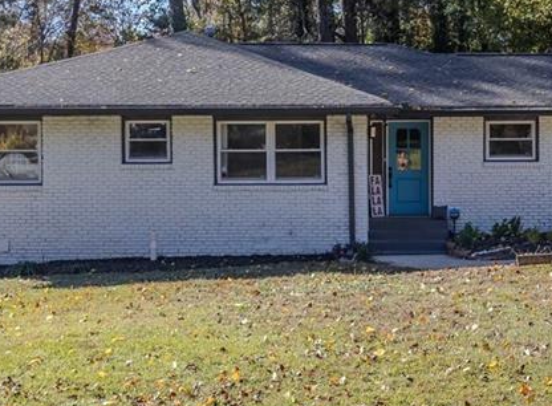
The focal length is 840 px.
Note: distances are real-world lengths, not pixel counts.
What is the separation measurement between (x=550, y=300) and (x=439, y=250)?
18.0 feet

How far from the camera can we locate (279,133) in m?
14.7

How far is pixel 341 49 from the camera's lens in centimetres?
1971

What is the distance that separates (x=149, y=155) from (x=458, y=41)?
15292mm

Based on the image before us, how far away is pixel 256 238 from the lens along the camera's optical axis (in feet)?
48.1

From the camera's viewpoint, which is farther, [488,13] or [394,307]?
[488,13]

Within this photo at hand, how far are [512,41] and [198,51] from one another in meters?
11.9

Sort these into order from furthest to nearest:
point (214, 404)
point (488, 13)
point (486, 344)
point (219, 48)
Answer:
point (488, 13), point (219, 48), point (486, 344), point (214, 404)

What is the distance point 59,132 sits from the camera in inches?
577

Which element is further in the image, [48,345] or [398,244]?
[398,244]

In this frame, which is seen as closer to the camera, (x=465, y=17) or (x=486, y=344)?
(x=486, y=344)

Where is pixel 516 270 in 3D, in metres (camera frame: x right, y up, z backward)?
(3.33, -0.93, -11.52)

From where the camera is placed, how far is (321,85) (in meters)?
14.7

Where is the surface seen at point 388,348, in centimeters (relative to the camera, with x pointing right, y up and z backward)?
(96, -123, -722)

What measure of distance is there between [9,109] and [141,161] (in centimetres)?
225

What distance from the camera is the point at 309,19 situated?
92.3ft

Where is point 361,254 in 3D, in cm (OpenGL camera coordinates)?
(141, -83, -1386)

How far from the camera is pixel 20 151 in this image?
14.9 meters

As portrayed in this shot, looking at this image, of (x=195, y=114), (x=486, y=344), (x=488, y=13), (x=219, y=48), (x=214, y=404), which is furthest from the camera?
(x=488, y=13)

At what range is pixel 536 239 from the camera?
14.2m

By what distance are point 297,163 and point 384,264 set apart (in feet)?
8.27

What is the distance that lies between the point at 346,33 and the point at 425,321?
67.9 ft

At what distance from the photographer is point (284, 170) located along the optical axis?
1467cm
